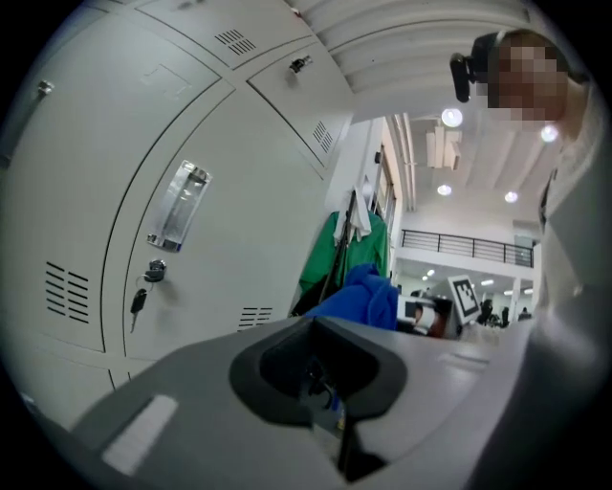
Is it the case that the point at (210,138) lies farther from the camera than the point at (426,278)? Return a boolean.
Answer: False
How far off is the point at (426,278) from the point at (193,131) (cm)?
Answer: 750.5 cm.
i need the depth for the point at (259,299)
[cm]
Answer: 24.9 cm.
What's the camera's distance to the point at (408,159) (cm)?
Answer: 352.8 cm.
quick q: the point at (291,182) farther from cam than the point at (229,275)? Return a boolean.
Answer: True
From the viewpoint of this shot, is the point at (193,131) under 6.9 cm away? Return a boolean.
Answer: False
